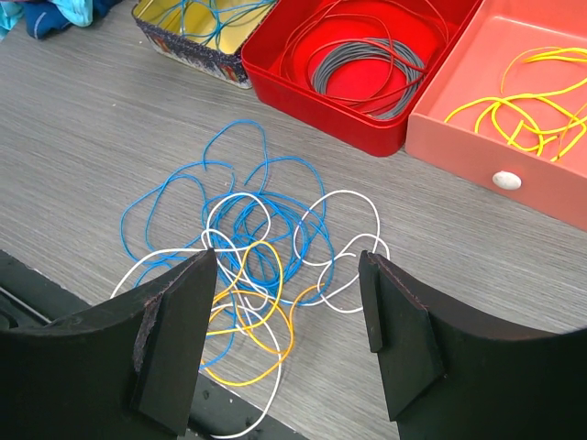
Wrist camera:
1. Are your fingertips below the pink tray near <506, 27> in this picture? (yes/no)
Yes.
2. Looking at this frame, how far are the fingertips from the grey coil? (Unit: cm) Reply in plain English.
From the end effector fingertips to the grey coil it is 33 centimeters.
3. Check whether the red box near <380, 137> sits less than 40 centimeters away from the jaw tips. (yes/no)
Yes
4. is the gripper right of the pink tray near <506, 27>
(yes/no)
No
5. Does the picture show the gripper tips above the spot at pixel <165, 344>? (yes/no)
Yes.
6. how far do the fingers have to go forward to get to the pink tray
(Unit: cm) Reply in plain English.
Along the gripper's pointing direction, the pink tray lies ahead of the fingertips by 32 centimeters.
